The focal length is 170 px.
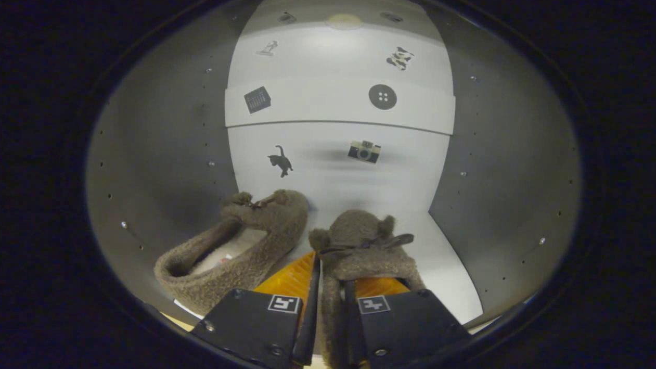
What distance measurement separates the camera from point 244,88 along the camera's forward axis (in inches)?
7.09

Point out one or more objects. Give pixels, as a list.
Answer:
- white cabinet floor (451, 278)
- fuzzy brown slipper (238, 246)
- open shoe cabinet (165, 153)
- white back panel (337, 174)

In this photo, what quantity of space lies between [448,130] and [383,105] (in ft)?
0.366

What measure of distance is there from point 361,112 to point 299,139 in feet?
0.306

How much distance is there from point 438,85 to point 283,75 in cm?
22.4

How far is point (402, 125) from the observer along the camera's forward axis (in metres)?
0.197

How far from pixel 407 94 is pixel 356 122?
0.293 ft

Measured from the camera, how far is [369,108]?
0.627 ft

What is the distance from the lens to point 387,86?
17.4cm

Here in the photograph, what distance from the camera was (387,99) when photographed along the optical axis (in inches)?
7.21

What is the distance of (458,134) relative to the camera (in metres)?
0.180

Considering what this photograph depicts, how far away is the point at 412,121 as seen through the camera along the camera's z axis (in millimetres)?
193

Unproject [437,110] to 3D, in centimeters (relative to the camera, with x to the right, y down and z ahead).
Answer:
(15.7, -12.4, 18.0)

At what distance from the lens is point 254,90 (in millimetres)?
183

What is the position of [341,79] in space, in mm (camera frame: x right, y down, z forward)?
(16, -155, 175)
